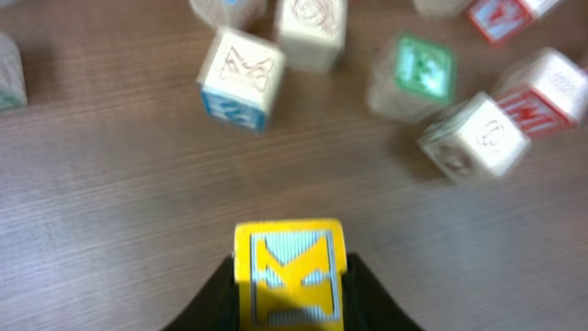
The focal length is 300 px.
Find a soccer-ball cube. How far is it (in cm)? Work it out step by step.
Pixel: (310, 19)
Edges: (277, 36), (344, 36)
Size in the image = 344 − 277 = 67 px
Real size ≈ 3.3 cm
Distance = focal length × real size / size in the image = 300 × 3.3 / 67 = 14.8 cm
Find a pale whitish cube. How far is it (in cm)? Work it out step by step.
Pixel: (240, 78)
Edges: (226, 120), (254, 36)
Size in the image = √((254 − 226)² + (120 − 36)²) = 89 px
Real size ≈ 4.2 cm
Distance = focal length × real size / size in the image = 300 × 4.2 / 89 = 14.2 cm
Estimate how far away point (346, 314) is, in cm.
8.1
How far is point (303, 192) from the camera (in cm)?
15.7
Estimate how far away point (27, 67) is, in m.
0.147
